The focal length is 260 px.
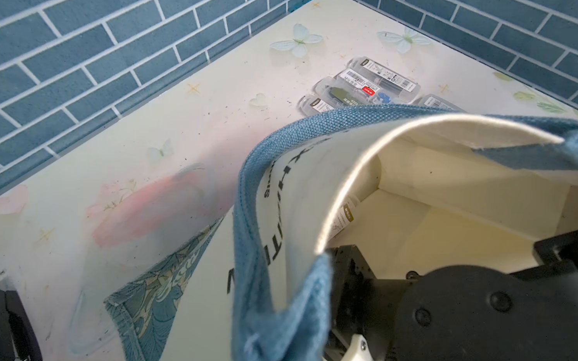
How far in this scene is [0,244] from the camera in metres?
0.38

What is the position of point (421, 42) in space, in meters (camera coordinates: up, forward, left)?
(0.289, 0.577, -0.296)

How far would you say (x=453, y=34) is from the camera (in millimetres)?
616

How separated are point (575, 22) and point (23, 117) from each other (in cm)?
95.4

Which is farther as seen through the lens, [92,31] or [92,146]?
[92,146]

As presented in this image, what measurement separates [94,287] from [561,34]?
0.88 m

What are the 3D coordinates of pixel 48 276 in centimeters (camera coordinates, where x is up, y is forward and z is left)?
(-12.1, 35.7, 32.6)

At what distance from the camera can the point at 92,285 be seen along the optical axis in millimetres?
350

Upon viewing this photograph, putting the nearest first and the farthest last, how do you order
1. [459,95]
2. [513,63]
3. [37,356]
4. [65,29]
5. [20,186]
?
[37,356] < [65,29] < [20,186] < [459,95] < [513,63]

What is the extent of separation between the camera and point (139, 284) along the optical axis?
1.125 feet

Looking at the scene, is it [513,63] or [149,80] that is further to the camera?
[513,63]

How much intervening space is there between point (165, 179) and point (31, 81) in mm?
236

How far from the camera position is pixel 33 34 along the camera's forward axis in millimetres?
368

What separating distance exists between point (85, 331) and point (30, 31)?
15.13 inches

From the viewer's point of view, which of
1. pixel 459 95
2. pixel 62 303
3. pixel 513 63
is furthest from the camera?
pixel 513 63

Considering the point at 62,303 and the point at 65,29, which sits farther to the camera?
the point at 65,29

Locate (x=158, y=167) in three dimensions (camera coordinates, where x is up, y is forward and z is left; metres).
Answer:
(0.020, 0.434, 0.215)

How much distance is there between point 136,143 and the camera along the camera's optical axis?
45.7 centimetres

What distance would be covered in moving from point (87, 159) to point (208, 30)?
32.9 cm

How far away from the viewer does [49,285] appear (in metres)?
0.35

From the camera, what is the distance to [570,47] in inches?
19.24

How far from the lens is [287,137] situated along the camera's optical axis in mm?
159

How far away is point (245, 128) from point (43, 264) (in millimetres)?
341
